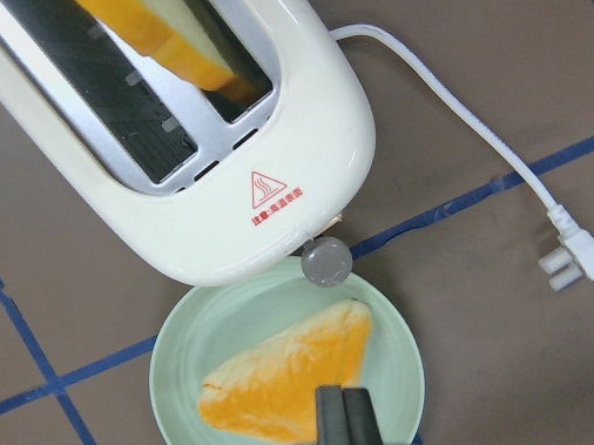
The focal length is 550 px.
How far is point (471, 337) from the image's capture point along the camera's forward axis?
15.60 inches

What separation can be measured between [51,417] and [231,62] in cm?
34.0

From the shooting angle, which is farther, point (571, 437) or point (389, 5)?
point (571, 437)

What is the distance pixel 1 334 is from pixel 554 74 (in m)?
0.44

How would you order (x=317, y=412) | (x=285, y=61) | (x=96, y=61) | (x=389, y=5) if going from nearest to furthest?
(x=317, y=412), (x=285, y=61), (x=96, y=61), (x=389, y=5)

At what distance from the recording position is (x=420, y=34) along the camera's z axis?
36.1 centimetres

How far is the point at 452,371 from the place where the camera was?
40.2 cm

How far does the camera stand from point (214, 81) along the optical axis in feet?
0.73

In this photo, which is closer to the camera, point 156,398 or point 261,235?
point 261,235

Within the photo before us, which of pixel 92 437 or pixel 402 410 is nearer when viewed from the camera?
pixel 402 410

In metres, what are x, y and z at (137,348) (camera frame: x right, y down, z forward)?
(-0.121, 0.096, 0.417)

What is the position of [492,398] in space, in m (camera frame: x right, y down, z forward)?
(0.145, 0.131, 0.404)

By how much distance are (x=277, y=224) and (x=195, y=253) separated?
3.8 centimetres

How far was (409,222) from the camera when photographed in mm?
384

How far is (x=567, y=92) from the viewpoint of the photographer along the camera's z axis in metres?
0.36

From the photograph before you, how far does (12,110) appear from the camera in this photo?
0.23m

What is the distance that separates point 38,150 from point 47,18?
6.51 inches

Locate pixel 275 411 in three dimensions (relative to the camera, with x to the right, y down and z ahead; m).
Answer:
(-0.015, 0.128, 0.369)

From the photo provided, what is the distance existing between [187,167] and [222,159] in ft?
0.05

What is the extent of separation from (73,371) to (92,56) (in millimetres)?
262

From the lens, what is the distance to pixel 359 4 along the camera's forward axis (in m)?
0.36

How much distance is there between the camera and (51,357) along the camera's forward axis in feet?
1.39

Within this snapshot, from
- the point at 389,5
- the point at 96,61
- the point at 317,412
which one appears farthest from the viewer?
the point at 389,5
